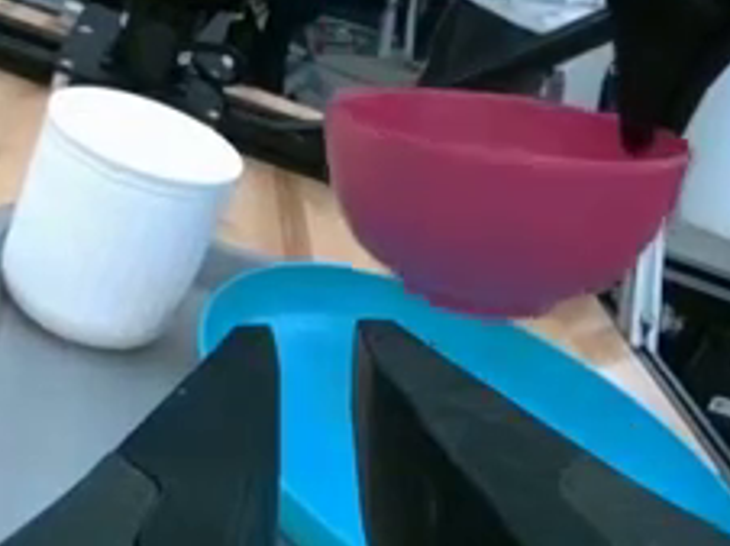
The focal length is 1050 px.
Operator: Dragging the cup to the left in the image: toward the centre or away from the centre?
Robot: Away from the centre
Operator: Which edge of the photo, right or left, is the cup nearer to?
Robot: Left
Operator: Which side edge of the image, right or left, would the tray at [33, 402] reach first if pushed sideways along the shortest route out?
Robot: Left
